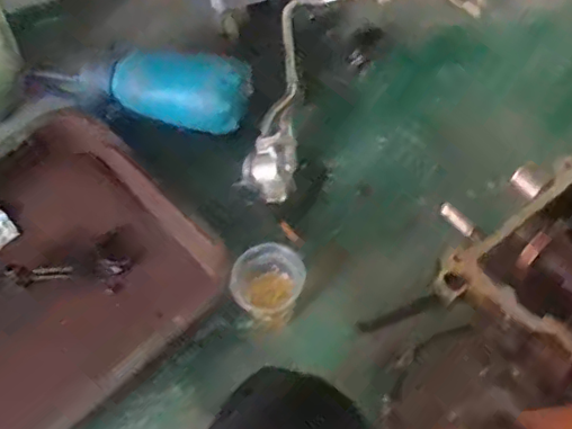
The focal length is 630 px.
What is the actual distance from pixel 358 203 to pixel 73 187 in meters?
0.44

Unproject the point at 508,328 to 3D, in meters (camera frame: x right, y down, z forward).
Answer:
(0.134, 0.067, 0.381)

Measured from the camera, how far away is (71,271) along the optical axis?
103.1 centimetres

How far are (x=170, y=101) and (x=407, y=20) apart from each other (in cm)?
47.1

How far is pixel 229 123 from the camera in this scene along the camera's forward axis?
1.07m

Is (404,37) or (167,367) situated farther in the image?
(404,37)

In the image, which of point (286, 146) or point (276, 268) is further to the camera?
point (286, 146)

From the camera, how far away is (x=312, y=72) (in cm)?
111.8

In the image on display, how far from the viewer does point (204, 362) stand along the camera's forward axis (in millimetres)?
924

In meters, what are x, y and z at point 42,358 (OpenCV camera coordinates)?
(-0.356, 0.205, 1.019)

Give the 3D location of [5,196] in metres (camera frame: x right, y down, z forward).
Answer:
(-0.401, -0.032, 0.957)

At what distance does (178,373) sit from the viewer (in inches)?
36.02

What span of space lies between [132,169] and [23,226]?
17.4cm

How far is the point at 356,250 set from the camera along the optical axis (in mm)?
978

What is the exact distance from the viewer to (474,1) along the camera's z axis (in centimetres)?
115.6

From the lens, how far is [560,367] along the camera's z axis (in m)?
0.37

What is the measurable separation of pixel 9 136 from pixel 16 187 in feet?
0.54

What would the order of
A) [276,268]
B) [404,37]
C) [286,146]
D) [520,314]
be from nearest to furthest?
[520,314] → [276,268] → [286,146] → [404,37]

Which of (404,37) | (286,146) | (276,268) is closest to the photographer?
(276,268)

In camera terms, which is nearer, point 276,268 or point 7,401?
point 276,268

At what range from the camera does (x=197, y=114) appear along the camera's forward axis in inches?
41.27

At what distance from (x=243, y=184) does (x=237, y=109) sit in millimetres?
157
